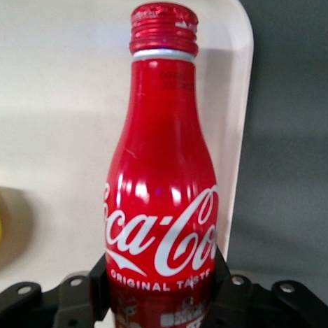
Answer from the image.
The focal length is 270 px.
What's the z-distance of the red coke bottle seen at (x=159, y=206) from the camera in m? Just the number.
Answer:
0.091
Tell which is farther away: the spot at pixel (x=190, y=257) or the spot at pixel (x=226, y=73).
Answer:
spot at pixel (x=226, y=73)
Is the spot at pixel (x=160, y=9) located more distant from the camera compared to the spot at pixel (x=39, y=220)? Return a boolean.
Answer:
False
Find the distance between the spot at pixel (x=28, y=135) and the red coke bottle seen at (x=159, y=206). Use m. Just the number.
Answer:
0.128
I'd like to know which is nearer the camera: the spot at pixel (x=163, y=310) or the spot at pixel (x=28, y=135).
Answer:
spot at pixel (x=163, y=310)
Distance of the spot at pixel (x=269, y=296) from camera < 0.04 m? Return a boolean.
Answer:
False
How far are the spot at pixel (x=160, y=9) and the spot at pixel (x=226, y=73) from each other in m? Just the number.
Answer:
0.079
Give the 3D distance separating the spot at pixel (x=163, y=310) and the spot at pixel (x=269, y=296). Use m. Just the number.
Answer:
0.040
